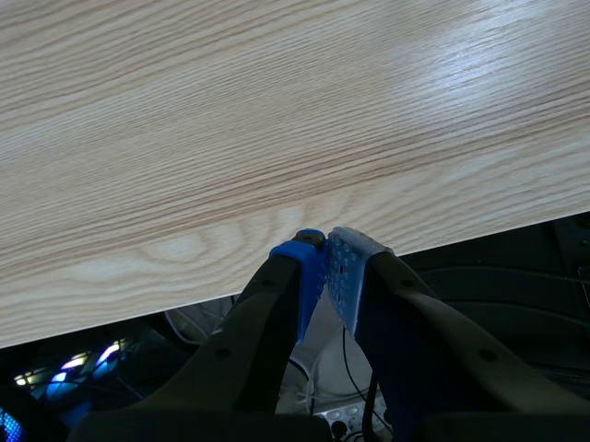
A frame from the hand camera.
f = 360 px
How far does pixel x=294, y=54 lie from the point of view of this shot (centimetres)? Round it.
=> It's roughly 18 centimetres from the lens.
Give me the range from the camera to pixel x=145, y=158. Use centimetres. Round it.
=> Pixel x=145, y=158 sits about 19 centimetres away.
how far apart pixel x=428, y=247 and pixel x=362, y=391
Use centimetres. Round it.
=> It comes to 80 centimetres.
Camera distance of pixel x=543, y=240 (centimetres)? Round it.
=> I'd say 33 centimetres.
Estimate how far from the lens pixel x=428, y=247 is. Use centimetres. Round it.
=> Roughly 16 centimetres.
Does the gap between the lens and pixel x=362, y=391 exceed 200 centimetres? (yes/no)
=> No.
